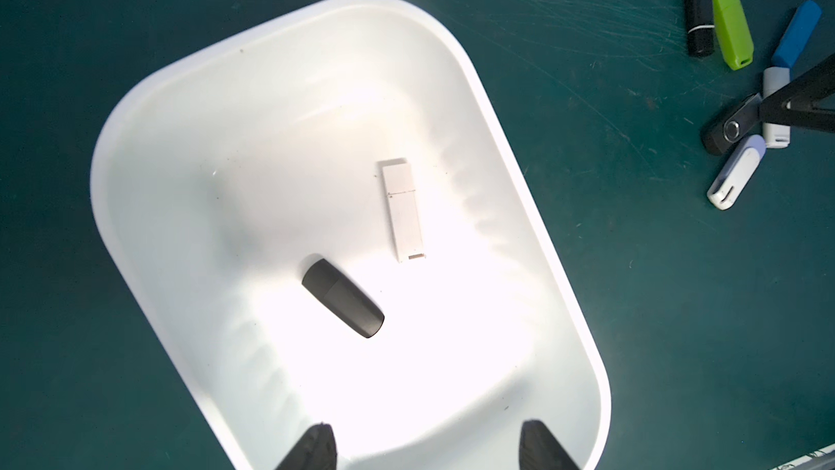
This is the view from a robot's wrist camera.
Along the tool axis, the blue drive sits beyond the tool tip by 24.4 centimetres.
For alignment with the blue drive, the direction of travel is right.
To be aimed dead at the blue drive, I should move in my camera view up.
